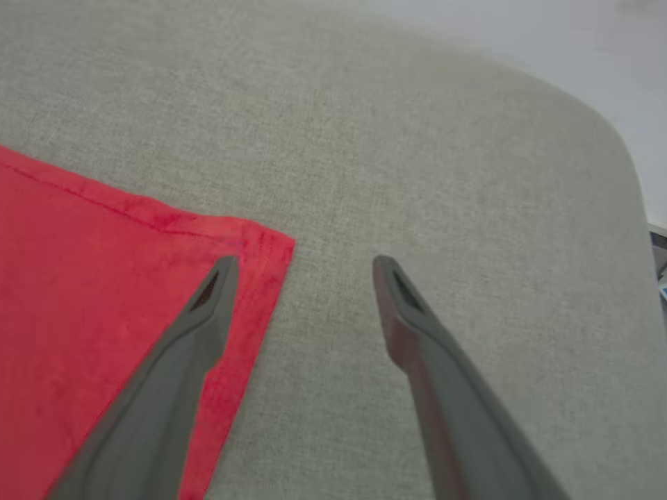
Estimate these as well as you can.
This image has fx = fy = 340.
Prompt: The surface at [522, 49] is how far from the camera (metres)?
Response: Close to 0.412 m.

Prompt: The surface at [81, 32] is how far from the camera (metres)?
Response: Close to 0.194 m.

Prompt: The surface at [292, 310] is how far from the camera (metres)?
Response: Close to 0.171 m.

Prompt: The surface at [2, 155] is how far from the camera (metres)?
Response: Close to 0.154 m.

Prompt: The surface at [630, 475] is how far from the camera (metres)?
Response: Close to 0.202 m.

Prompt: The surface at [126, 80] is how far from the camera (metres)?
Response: Close to 0.188 m.

